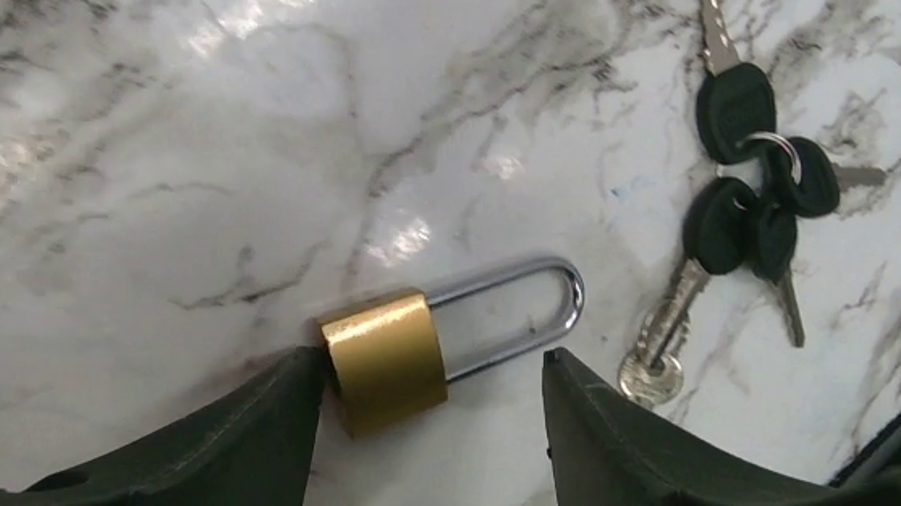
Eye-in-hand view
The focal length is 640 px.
Q: How long is a straight line from the fingertips to the key near (736, 97)? Tell me briefly.
A: The separation between the fingertips and the key near (736, 97) measures 4.7 inches.
Q: How long is a straight line from the fingertips to the brass padlock near (380, 341)? Tell me briefly.
A: The separation between the fingertips and the brass padlock near (380, 341) measures 0.5 inches.
